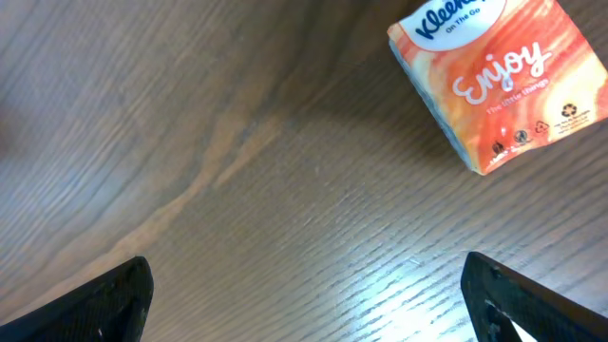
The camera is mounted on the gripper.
In the wrist cam view, is the orange Kleenex tissue pack up or down from where the gripper points, and by how much, in mm?
up by 60 mm
The gripper needs to line up with the orange Kleenex tissue pack; what side-to-side move does that take, in mm?
right by 72 mm
